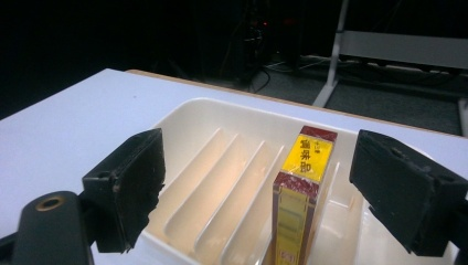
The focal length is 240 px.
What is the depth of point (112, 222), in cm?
6.4
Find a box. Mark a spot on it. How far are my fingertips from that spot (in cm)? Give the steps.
Where the fingertips would meet: pixel (252, 146), depth ≈ 11.2 cm
Box: pixel (299, 178), depth ≈ 13.0 cm
Forward = object depth − fingertip depth = 13.0 − 11.2 = 1.8 cm
Right of the fingertips ≈ 2.7 cm
Down from the fingertips ≈ 1.8 cm
Total distance = √(forward² + right² + down²) = √(1.8² + 2.7² + 1.8²) = 3.7 cm
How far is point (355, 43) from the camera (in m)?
1.49
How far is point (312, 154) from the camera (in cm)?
14.4
